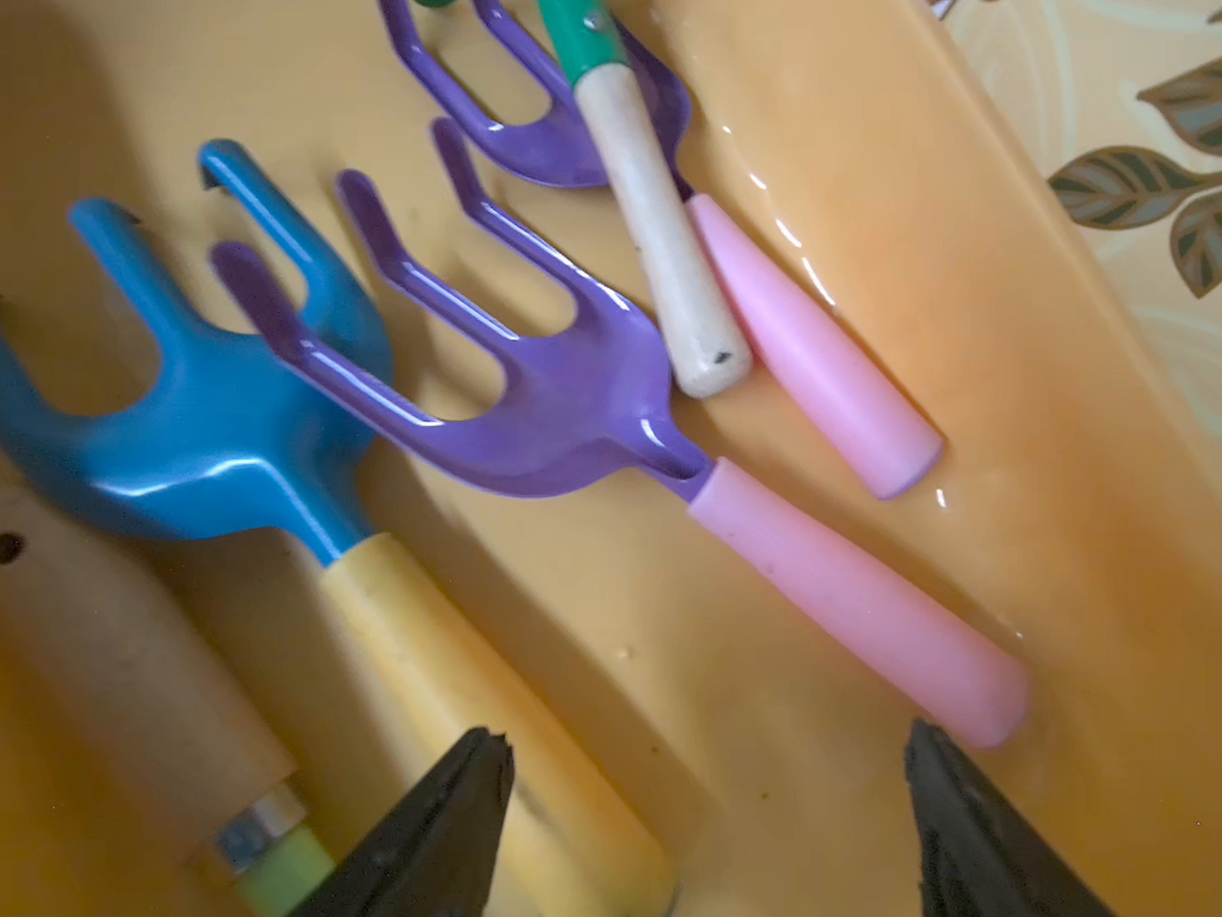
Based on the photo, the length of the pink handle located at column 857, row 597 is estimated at 0.102 m.
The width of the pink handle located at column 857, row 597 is 0.023 m.
